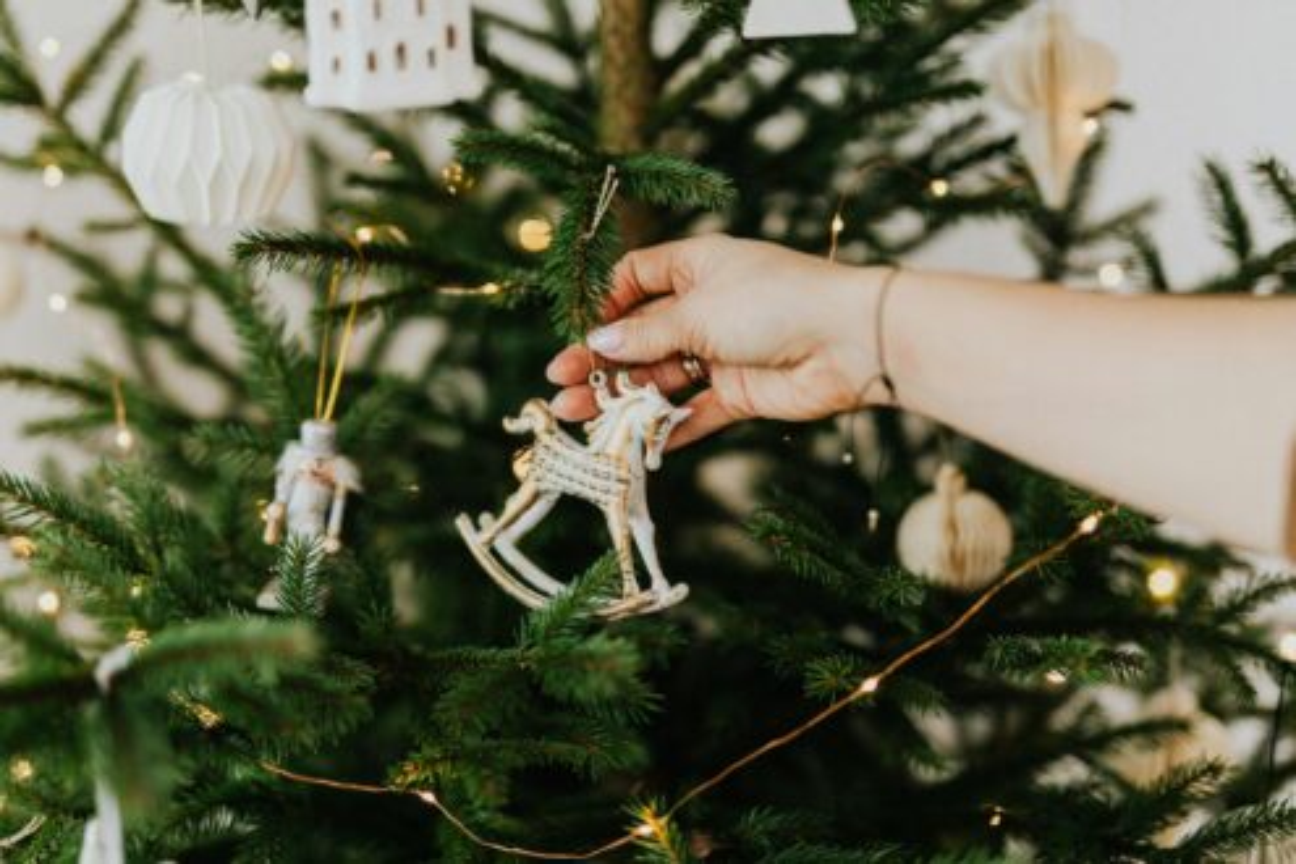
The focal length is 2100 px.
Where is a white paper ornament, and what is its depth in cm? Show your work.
Position in the image: (208, 153)
Edge pixels: (124, 142), (291, 166)
Span in the image = √((291 - 124)² + (166 - 142)²) = 169 px
Actual span ≈ 7.2 cm
Depth = focal length × actual span / span in the image = 2100 × 7.2 / 169 = 89.5 cm
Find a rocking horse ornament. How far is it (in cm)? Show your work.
Position in the image: (590, 483)
Edge pixels: (527, 606), (645, 386)
Span in the image = √((645 - 527)² + (606 - 386)²) = 250 px
Actual span ≈ 10.3 cm
Depth = focal length × actual span / span in the image = 2100 × 10.3 / 250 = 86.5 cm
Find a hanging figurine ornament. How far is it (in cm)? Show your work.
Position in the image: (318, 451)
Edge pixels: (281, 608), (370, 229)
Span in the image = √((370 - 281)² + (608 - 229)²) = 389 px
Actual span ≈ 17.5 cm
Depth = focal length × actual span / span in the image = 2100 × 17.5 / 389 = 94.5 cm
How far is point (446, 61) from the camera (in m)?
0.853
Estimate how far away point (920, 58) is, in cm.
107.4
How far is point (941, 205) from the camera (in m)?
1.110
